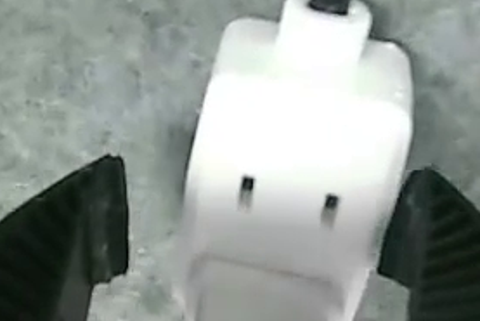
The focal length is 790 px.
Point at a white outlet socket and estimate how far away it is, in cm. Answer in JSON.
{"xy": [297, 150], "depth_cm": 12.8}
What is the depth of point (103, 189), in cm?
12.5
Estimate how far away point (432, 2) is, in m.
0.126
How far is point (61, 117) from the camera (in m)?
0.152
